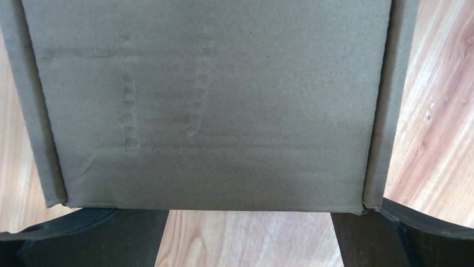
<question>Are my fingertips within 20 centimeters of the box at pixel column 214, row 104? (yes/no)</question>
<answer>yes</answer>
